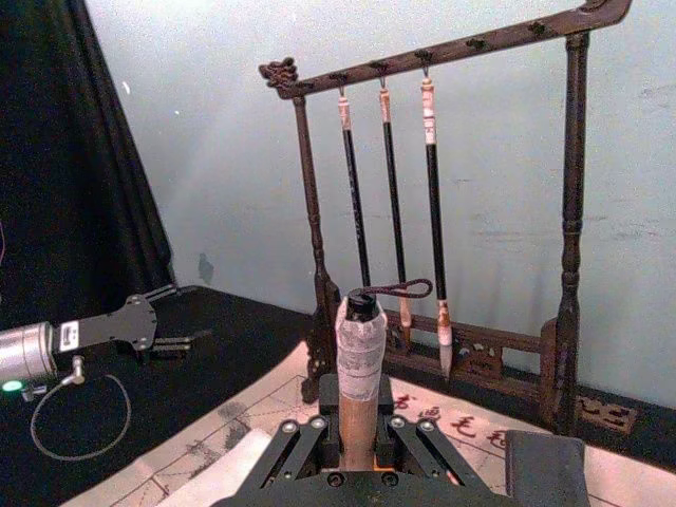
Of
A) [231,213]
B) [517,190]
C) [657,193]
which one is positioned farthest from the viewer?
[231,213]

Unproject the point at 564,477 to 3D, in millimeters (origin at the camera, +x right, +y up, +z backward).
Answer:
(150, -147, -270)

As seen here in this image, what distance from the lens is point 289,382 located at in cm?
52.4

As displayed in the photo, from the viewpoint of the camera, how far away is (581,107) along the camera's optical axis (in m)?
0.271

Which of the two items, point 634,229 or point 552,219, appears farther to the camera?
point 552,219

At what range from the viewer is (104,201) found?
37.07 inches

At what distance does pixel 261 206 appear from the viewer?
0.721 meters

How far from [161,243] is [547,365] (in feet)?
2.933

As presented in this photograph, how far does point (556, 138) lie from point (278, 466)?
1.277ft

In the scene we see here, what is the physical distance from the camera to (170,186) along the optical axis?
0.909m

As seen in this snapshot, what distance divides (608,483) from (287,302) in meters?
0.533

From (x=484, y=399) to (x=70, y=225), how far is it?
0.900 m

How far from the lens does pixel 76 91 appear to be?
89.3cm

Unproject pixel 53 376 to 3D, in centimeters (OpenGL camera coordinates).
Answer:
(-27.5, -12.0, -40.1)

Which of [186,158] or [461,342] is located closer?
[461,342]

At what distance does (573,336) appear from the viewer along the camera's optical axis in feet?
1.035

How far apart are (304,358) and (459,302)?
0.221 meters

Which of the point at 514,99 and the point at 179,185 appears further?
the point at 179,185

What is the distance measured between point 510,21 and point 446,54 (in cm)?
12.5

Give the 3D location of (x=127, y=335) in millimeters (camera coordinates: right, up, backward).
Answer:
(-213, -84, -423)

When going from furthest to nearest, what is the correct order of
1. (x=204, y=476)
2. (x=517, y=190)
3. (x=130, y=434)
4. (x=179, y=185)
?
1. (x=179, y=185)
2. (x=130, y=434)
3. (x=517, y=190)
4. (x=204, y=476)

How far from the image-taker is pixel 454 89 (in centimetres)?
43.6

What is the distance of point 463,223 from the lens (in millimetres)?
479
